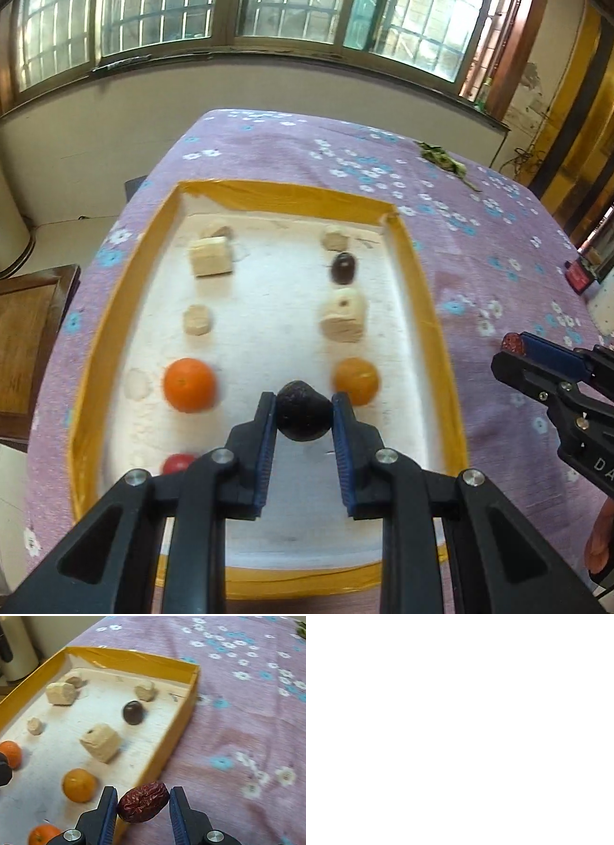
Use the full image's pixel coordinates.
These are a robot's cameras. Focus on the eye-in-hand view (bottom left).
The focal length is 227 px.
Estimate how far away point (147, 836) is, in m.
0.18
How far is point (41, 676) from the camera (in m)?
0.32
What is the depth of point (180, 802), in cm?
10.2
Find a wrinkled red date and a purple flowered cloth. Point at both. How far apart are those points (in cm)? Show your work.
Wrinkled red date: at (143, 801), depth ≈ 11.4 cm
Purple flowered cloth: at (289, 717), depth ≈ 24.2 cm
Difference in the image plane ≈ 19.6 cm
Depth difference = 24.2 - 11.4 = 12.8 cm
Total distance = √(difference in the image plane² + depth difference²) = √(19.6² + 12.8²) = 23.4 cm
